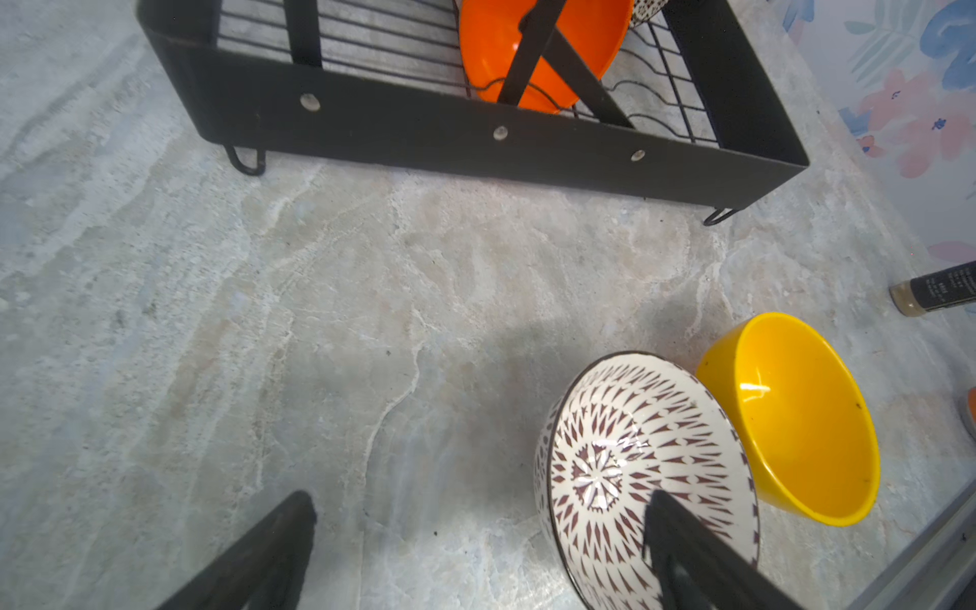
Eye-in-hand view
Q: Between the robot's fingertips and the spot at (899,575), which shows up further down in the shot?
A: the spot at (899,575)
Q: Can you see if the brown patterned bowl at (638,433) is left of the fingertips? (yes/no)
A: no
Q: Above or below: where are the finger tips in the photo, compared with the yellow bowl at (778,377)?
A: below
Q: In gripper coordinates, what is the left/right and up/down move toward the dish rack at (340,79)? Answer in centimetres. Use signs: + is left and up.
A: [5.9, 10.6]
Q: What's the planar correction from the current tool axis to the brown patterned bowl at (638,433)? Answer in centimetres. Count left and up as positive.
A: [-9.5, -6.2]
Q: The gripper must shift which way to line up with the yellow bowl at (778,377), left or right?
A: right
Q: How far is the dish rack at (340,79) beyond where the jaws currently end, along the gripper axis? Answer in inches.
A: 4.6
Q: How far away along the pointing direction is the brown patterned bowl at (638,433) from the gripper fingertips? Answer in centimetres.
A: 8.8
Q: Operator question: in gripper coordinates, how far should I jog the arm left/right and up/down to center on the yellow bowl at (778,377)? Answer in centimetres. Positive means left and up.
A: [-20.9, -5.6]
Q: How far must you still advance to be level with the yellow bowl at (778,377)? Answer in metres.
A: 0.129
